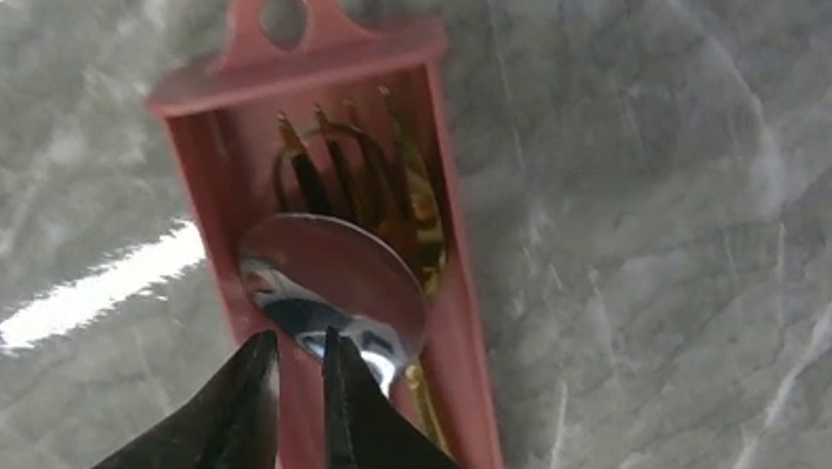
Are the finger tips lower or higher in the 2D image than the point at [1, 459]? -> Higher
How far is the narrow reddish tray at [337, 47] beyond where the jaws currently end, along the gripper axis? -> About 3.2 cm
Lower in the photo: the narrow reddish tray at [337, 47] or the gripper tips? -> The gripper tips
